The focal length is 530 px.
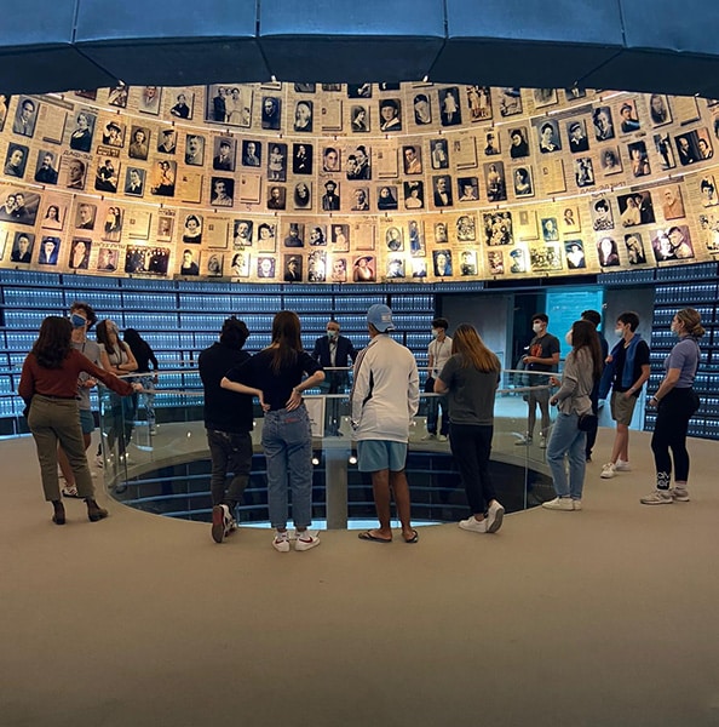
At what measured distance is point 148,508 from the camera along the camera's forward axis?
576cm

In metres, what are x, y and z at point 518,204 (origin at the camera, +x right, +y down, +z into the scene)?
(3.10, -3.10, 10.34)

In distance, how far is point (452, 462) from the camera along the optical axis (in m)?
5.78

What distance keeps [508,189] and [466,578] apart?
28.9 feet

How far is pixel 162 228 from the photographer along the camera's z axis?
1016cm

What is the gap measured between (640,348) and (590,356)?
4.55 ft

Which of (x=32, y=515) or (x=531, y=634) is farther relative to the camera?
(x=32, y=515)

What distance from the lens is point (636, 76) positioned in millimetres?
2053

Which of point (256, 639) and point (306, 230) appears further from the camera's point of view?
point (306, 230)

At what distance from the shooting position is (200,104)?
9969mm

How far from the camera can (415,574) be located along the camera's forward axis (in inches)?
128

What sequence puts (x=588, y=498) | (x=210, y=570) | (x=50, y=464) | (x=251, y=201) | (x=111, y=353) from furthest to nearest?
(x=251, y=201) → (x=111, y=353) → (x=588, y=498) → (x=50, y=464) → (x=210, y=570)

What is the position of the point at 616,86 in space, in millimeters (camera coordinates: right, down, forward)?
(1048, -1127, 2162)

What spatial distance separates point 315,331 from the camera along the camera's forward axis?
11.1 meters

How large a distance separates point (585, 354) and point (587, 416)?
49 cm

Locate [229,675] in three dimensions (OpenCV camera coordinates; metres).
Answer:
(-0.56, 1.33, 2.27)

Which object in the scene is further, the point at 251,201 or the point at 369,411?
the point at 251,201

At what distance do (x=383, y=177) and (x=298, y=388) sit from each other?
847cm

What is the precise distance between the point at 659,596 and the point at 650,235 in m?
7.68

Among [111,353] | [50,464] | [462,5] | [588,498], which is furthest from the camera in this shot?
[111,353]

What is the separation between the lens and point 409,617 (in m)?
2.75

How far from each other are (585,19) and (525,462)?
4.46 meters

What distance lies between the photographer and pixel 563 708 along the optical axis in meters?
2.06
